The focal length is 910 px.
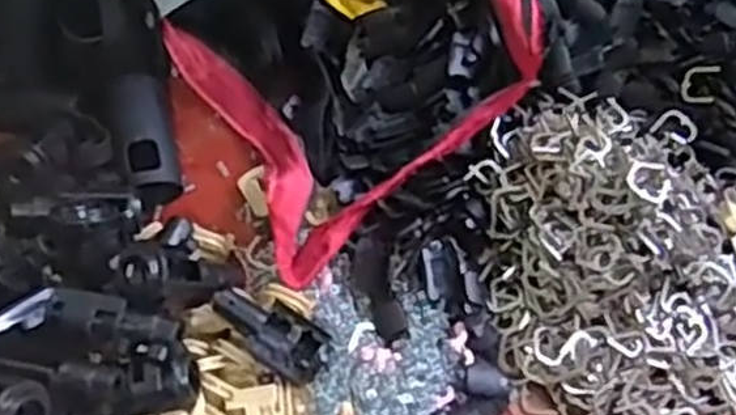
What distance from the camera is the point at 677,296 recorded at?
0.411 meters

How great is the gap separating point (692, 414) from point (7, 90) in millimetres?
357

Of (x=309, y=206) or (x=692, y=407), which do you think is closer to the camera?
(x=692, y=407)

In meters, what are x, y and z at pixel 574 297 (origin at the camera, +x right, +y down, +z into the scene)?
(0.092, 0.040, 0.403)

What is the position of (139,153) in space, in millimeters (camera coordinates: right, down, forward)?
(-109, -26, 443)

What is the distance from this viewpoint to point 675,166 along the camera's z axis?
42.8 centimetres

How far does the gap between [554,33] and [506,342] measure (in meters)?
0.156

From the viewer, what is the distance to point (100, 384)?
0.354m

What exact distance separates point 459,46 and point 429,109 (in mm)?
34

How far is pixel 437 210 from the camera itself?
1.394ft

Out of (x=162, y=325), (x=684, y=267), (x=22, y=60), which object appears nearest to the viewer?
(x=162, y=325)

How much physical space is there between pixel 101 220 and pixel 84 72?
9.7 centimetres

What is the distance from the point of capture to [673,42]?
0.440 metres

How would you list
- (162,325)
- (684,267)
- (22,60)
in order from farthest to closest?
(22,60)
(684,267)
(162,325)

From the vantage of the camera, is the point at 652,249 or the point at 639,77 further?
the point at 639,77

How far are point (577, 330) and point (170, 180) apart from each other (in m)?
0.204

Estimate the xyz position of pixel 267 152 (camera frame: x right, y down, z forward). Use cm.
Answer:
(-5.0, -2.8, 46.2)

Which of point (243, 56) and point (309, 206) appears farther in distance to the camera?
point (243, 56)

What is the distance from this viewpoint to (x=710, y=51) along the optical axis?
43.6 cm

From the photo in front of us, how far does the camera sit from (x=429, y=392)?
403mm

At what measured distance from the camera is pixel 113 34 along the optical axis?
1.407ft

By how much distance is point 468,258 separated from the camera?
430 millimetres

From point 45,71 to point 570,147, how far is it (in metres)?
0.254
